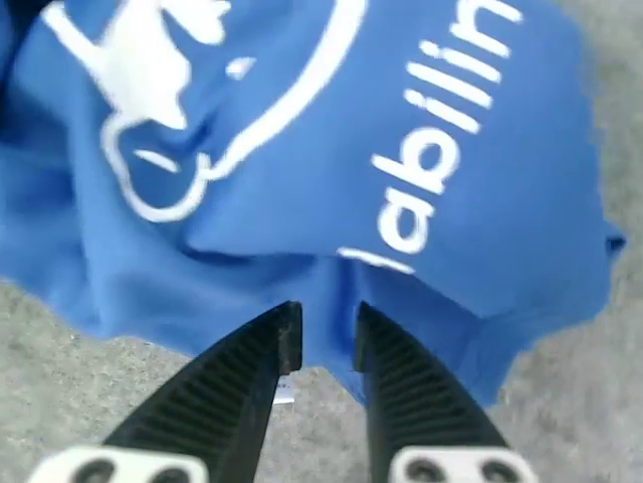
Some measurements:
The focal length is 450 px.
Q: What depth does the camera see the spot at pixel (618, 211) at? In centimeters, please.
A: 17.2
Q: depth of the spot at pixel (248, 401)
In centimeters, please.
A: 9.3
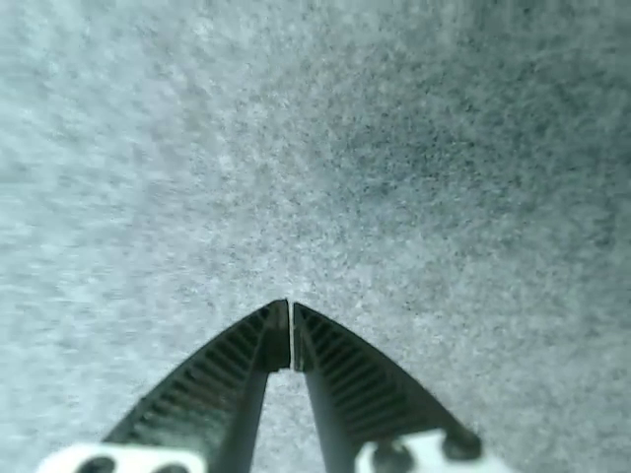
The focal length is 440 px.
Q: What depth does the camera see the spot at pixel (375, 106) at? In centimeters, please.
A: 15.4
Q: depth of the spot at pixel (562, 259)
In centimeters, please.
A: 16.0
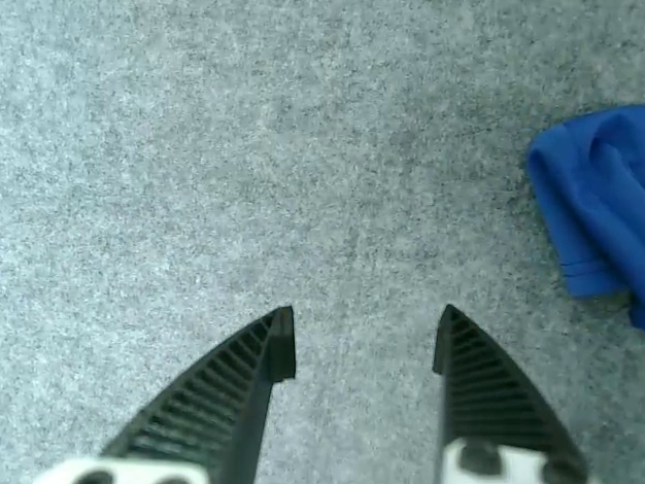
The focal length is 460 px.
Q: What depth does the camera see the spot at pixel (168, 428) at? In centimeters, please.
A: 8.6
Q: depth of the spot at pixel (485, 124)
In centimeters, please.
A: 25.1
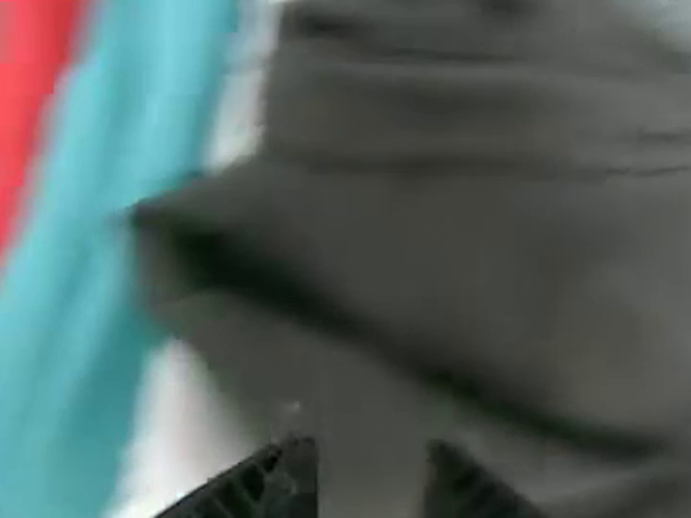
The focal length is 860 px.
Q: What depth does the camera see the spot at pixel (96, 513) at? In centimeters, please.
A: 17.1
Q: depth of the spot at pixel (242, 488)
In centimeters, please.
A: 11.5
